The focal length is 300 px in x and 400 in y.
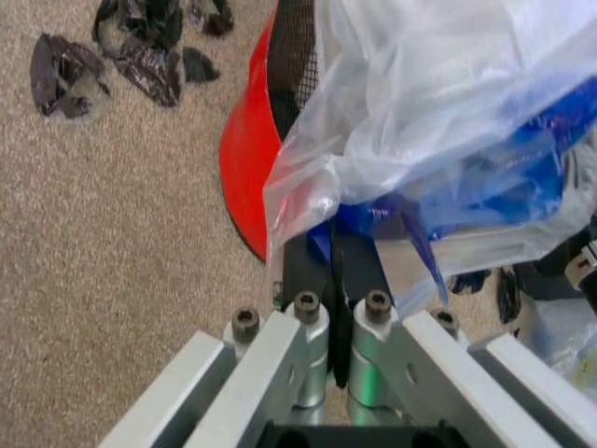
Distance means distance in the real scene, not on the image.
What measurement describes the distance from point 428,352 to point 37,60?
0.357 metres

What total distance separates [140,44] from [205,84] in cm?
7.1

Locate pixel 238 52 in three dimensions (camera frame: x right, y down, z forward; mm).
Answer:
(-74, -163, 384)

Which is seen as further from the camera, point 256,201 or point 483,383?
point 256,201

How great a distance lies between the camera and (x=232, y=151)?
288 mm

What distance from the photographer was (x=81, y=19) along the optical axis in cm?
29.6

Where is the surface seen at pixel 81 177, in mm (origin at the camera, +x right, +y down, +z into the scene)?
(-193, -31, 270)

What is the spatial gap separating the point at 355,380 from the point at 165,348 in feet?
0.781

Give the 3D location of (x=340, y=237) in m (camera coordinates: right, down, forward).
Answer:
(0.017, 0.004, 0.117)

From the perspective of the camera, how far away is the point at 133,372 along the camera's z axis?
0.262 m

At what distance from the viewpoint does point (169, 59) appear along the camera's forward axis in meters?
0.332

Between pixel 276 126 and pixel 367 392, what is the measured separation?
156 millimetres

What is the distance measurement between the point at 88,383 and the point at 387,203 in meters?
0.262

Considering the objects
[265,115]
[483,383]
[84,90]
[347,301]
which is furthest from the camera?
[84,90]

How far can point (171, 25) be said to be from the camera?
340 mm

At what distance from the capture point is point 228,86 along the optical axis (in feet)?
1.202

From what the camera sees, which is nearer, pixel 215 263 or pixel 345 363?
pixel 345 363

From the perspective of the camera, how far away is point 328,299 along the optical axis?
0.324ft

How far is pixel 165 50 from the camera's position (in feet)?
1.087

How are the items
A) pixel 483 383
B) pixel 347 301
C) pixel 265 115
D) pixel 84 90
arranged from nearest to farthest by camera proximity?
pixel 483 383
pixel 347 301
pixel 265 115
pixel 84 90

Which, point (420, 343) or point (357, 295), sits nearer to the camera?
point (420, 343)

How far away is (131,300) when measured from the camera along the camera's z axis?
10.71 inches

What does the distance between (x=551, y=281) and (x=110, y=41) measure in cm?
78.8
